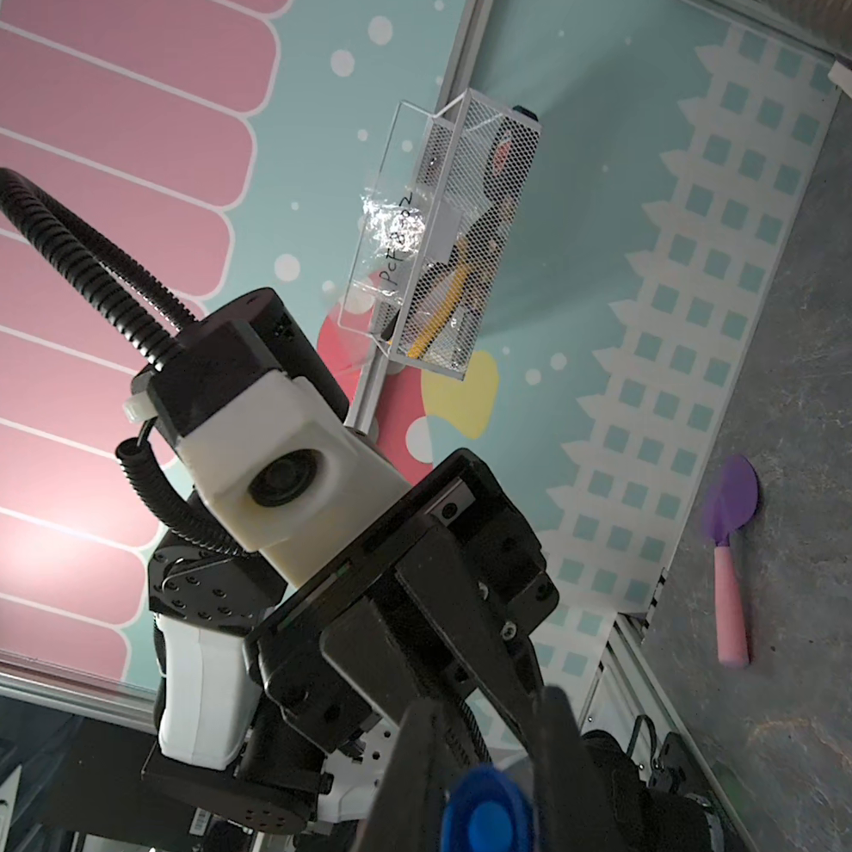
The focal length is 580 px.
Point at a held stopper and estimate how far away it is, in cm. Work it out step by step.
Pixel: (485, 844)
Edge pixels: (441, 849), (531, 849)
Size in the image = 531 − 441 = 90 px
True size ≈ 1.1 cm
Distance = focal length × true size / size in the image = 580 × 1.1 / 90 = 7.1 cm
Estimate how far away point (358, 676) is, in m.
0.162
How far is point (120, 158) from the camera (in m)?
0.663
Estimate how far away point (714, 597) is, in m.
0.603
